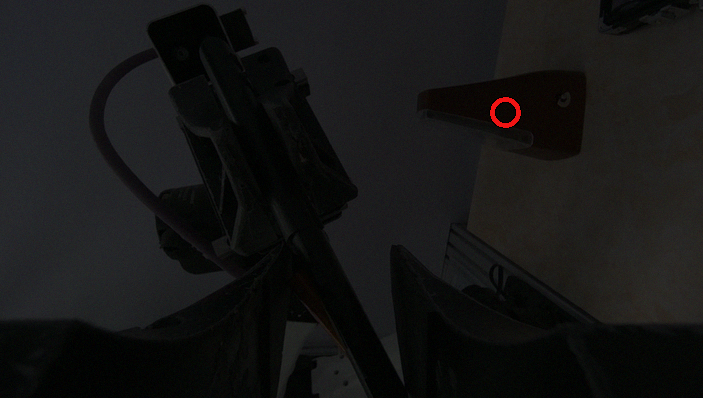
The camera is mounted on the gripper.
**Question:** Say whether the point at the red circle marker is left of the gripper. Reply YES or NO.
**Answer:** NO

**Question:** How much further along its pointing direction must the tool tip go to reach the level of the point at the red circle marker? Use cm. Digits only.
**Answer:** 27.8

